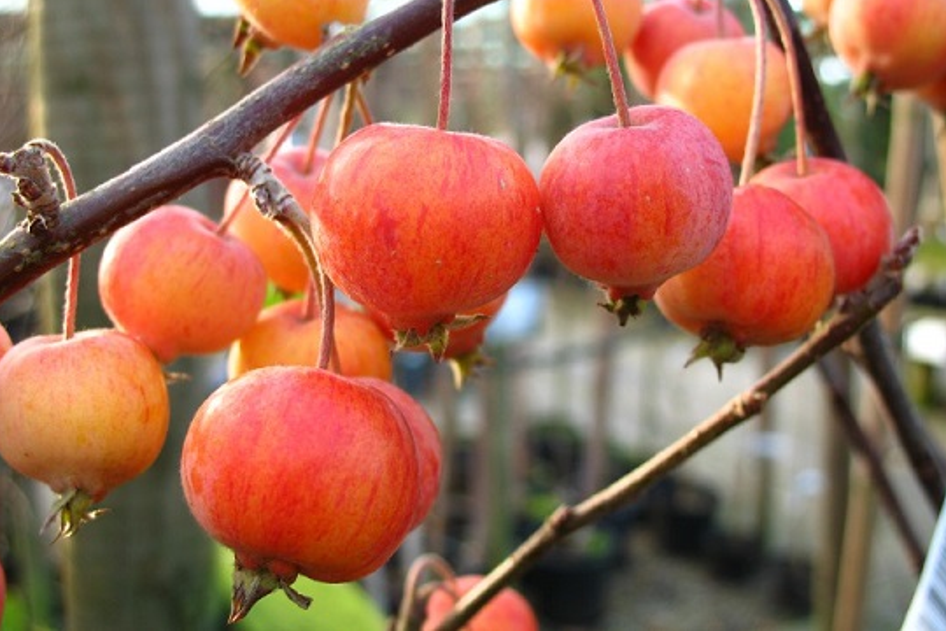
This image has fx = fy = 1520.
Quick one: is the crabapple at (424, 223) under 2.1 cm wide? No.
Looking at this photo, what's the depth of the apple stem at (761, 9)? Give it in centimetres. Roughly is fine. Approx. 28 cm.
